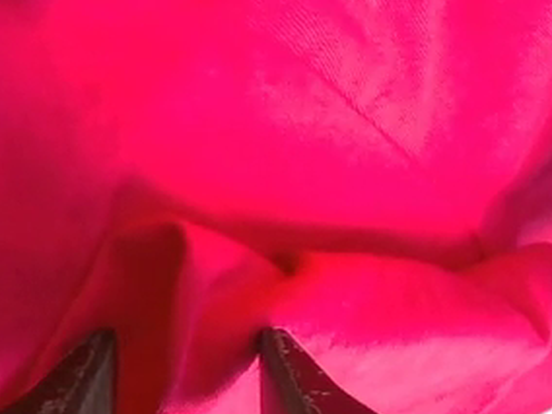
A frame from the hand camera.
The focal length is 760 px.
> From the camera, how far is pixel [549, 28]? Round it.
18 cm.
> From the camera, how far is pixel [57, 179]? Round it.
12 cm.
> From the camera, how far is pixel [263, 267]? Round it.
16 cm.
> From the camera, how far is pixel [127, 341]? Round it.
14 cm.
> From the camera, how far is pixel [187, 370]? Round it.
14 cm.
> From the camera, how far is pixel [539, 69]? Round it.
19 cm.
